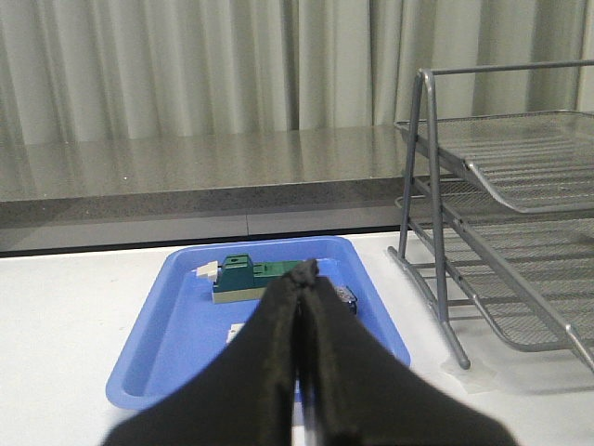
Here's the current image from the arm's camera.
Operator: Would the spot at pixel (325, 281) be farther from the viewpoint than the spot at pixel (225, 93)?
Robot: No
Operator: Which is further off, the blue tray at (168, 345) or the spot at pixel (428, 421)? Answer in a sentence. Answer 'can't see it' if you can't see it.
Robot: I think the blue tray at (168, 345).
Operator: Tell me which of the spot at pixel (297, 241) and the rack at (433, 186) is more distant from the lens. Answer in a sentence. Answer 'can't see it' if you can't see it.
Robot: It's the spot at pixel (297, 241).
